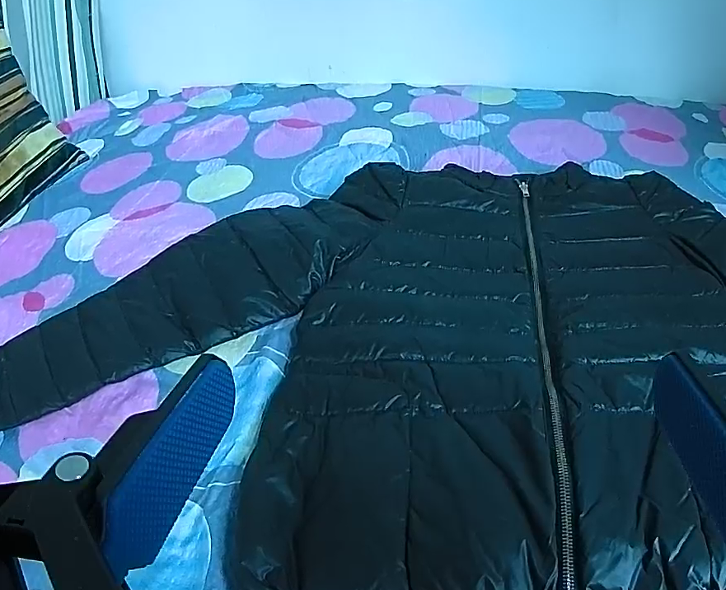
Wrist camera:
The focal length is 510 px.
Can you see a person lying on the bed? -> No, nobody is there.
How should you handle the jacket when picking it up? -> Grip the fabric gently and avoid snagging the zipper or tearing the thin, shiny shell.
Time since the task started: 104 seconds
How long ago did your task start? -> The task started 104 seconds ago.
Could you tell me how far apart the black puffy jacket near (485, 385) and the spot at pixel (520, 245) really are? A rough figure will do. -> 208 millimetres
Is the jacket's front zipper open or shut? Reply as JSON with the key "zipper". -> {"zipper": "shut"}
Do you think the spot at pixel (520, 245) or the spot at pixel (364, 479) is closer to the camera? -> The spot at pixel (364, 479)
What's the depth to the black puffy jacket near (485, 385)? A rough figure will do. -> 357 millimetres
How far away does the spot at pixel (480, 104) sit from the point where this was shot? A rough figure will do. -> 838 millimetres
